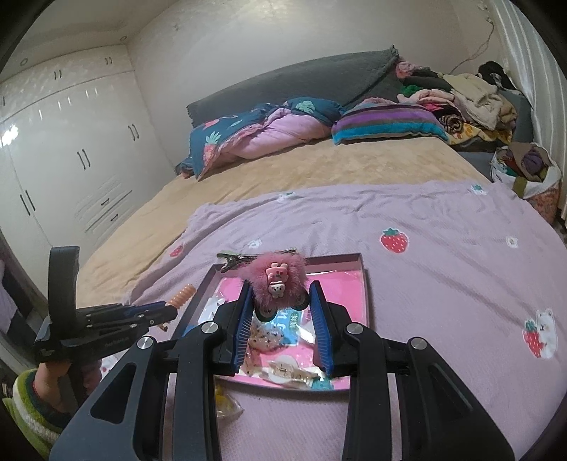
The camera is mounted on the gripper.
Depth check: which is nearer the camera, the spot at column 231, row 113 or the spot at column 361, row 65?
the spot at column 361, row 65

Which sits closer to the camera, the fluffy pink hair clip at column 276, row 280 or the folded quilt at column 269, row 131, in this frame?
the fluffy pink hair clip

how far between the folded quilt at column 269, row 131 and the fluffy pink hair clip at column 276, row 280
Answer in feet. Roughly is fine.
4 feet

